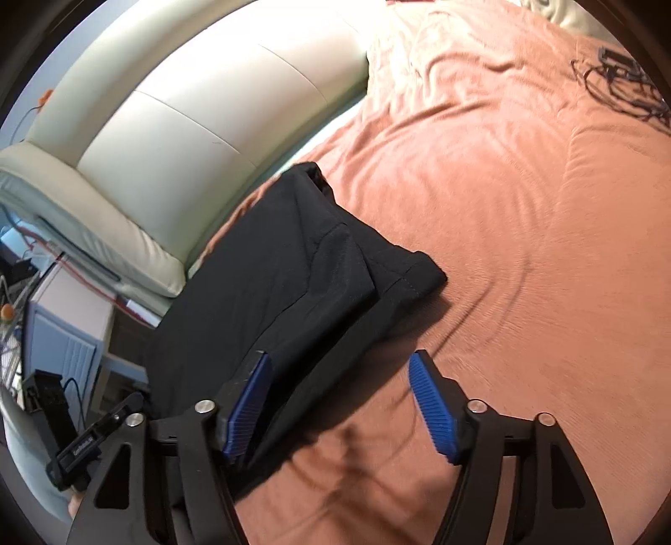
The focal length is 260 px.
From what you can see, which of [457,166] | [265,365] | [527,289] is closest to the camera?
[265,365]

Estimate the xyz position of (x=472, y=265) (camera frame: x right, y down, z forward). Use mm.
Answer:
(99, -17, 173)

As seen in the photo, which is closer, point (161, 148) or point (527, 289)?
point (527, 289)

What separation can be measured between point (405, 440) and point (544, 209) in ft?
0.654

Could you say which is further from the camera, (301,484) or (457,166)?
(457,166)

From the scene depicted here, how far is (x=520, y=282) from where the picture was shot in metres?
0.144

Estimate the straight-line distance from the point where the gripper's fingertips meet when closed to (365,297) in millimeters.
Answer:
48

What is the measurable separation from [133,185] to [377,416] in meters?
0.558

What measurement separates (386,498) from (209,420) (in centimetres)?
11.6

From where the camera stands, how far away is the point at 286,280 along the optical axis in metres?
0.214

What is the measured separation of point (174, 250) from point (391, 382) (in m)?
0.518

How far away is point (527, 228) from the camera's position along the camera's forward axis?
0.156 meters

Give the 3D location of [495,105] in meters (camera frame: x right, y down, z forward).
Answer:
(0.202, -0.235, 0.225)

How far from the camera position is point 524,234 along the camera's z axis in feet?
0.511

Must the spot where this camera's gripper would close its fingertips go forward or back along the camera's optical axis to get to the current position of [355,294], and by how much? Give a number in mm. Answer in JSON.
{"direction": "forward", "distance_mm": 35}

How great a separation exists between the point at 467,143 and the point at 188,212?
0.510 metres

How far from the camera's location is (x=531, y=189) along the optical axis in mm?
165

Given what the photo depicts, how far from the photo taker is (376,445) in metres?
0.139

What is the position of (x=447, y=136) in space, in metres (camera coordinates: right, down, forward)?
(0.133, -0.185, 0.256)

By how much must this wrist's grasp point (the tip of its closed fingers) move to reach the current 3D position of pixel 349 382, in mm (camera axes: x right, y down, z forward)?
(7, 32, 53)

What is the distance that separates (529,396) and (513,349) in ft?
0.102

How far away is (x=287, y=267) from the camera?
22.0cm

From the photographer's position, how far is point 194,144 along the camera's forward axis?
1.293ft

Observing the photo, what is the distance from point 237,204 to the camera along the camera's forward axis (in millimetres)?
529

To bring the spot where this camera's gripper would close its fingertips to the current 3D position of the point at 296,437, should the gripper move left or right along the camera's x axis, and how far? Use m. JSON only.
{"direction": "left", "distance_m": 0.033}

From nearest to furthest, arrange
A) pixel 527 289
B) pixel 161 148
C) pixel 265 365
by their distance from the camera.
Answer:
pixel 265 365
pixel 527 289
pixel 161 148

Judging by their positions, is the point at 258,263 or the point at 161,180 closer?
the point at 258,263
